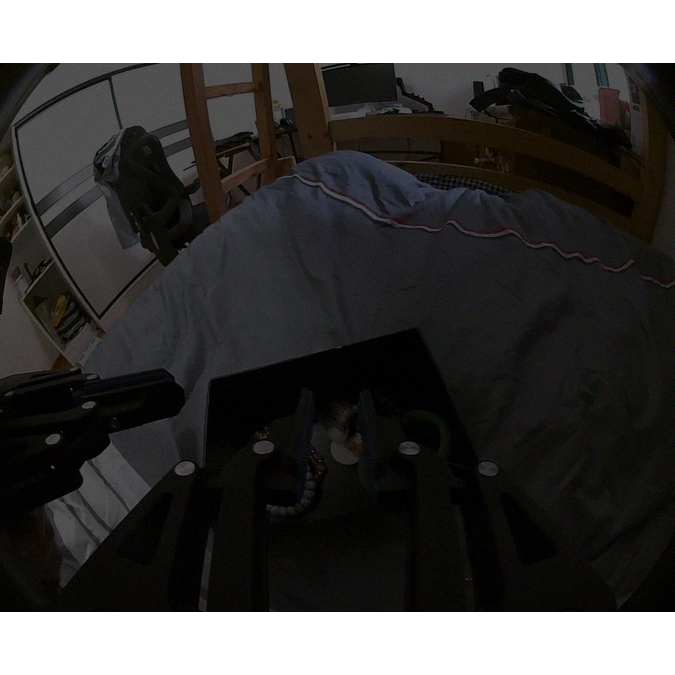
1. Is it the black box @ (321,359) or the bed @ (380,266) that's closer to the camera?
the black box
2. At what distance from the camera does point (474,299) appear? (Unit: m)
about 0.264 m
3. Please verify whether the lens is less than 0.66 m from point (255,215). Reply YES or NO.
YES
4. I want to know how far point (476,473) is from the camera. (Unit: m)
about 0.063 m
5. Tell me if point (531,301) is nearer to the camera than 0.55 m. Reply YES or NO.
YES
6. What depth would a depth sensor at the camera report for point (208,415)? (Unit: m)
about 0.171 m
